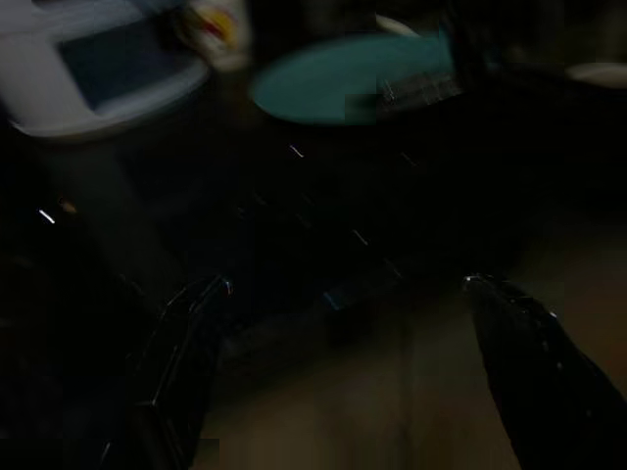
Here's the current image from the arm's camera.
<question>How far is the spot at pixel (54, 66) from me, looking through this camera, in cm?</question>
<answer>37.8 cm or so.</answer>
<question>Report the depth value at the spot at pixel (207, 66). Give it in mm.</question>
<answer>522 mm or so.</answer>
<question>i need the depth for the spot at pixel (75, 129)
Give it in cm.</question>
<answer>Estimated at 41.4 cm.</answer>
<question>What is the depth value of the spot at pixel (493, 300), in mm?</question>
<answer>It's roughly 94 mm from the lens.</answer>
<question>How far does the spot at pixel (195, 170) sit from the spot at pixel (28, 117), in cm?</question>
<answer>About 23.5 cm apart.</answer>
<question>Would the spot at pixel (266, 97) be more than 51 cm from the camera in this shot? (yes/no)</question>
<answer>no</answer>
